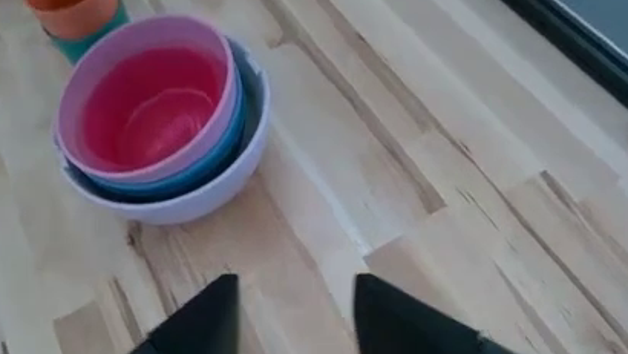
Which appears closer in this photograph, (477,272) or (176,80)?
(477,272)

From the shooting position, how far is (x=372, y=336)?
0.093 meters

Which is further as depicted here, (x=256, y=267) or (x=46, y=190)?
(x=46, y=190)

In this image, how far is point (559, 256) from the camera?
1.360 ft

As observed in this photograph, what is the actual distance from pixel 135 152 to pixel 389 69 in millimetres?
262

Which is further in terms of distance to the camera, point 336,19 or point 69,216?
point 336,19

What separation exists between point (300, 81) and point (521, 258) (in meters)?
0.262

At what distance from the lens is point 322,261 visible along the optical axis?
0.422 m

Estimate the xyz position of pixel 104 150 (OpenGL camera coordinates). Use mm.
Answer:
(-176, 22, -402)

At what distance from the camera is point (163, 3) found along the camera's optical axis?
23.26 inches

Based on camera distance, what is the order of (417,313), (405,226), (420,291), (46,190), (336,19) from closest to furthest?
(417,313), (420,291), (405,226), (46,190), (336,19)

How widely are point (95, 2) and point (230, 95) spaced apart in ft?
0.556

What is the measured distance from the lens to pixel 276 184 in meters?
0.460

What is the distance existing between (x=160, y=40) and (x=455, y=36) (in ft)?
0.973

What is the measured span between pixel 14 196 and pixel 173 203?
23.5 cm

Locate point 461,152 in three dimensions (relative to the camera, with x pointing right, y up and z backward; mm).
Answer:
(130, 21, -466)

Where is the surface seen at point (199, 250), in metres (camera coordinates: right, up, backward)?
(-0.102, -0.065, -0.432)

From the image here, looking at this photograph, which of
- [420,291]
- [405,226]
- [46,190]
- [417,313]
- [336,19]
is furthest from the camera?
[336,19]

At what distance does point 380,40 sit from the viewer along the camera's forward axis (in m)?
0.537

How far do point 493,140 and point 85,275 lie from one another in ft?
1.277

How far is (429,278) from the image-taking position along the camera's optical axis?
16.16 inches

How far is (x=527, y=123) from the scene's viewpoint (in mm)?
477

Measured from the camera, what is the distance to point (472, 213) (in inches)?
17.19
